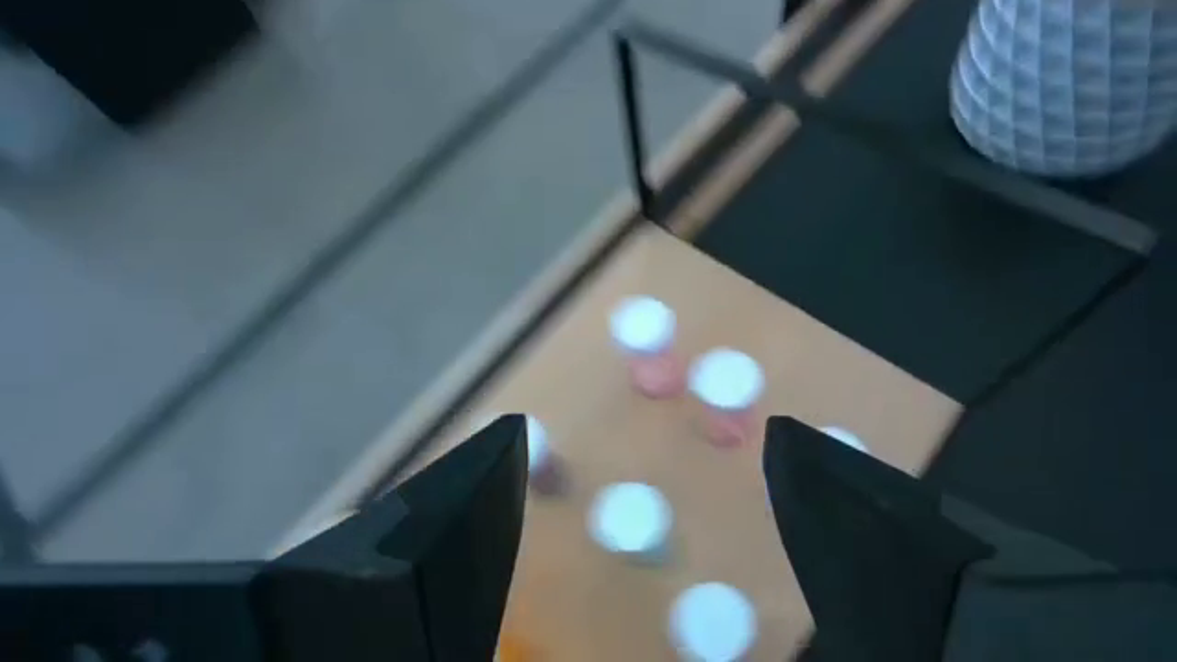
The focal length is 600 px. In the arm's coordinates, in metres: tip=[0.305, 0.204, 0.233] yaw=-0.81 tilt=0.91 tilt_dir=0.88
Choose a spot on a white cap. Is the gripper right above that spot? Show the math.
White cap: at (712, 615)
Going straight down, the gripper lands at: (681, 592)
Gap right in the picture ≈ 0.011 m
Gap up in the picture ≈ -0.016 m
Picture right, in the arm's axes = (cos(yaw), sin(yaw)) = (cos(-0.81), sin(-0.81)) = (0.689, -0.724)
Picture up, in the arm's axes = (-sin(yaw), cos(yaw)) = (0.724, 0.689)
Move = gap right × picture right + gap up × picture up = 0.011 × (0.689, -0.724) + (-0.016) × (0.724, 0.689) = (-0.004, -0.019) m
New position = tip + move = (0.305, 0.204) + (-0.004, -0.019) = (0.301, 0.185) m
Distance to move = √((-0.004)² + (-0.019)²) = 0.019 m
Lined up (within 0.02 m)? 0.019 < 0.02, so yes
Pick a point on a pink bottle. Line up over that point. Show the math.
Pink bottle: at (644, 319)
Going straight down, the gripper lands at: (681, 592)
Gap right in the picture ≈ -0.007 m
Gap up in the picture ≈ 0.102 m
Picture right, in the arm's axes = (cos(yaw), sin(yaw)) = (cos(-0.81), sin(-0.81)) = (0.689, -0.724)
Picture up, in the arm's axes = (-sin(yaw), cos(yaw)) = (0.724, 0.689)
Move = gap right × picture right + gap up × picture up = -0.007 × (0.689, -0.724) + 0.102 × (0.724, 0.689) = (0.069, 0.075) m
New position = tip + move = (0.305, 0.204) + (0.069, 0.075) = (0.374, 0.279) m
Distance to move = √(0.069² + 0.075²) = 0.102 m
Already lined up (within 0.02 m)? 0.102 ≥ 0.02, so no
